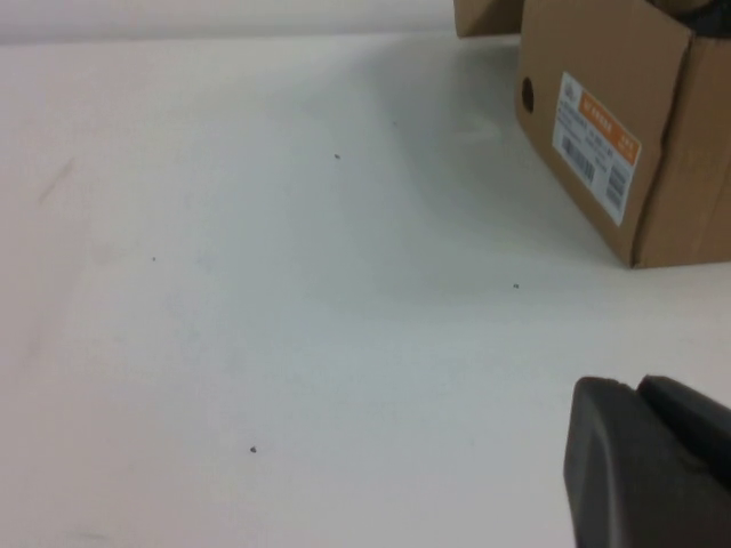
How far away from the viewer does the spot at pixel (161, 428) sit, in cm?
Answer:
Approx. 29.8 centimetres
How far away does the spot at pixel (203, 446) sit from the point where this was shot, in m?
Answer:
Approx. 0.290 metres
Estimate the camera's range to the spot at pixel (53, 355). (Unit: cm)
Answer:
Approx. 33.5 centimetres
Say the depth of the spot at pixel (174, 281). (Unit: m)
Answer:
Approx. 0.382 metres
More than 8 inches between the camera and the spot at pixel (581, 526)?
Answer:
Nope
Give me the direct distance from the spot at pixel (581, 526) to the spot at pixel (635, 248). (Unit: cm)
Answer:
Approx. 30.6 centimetres
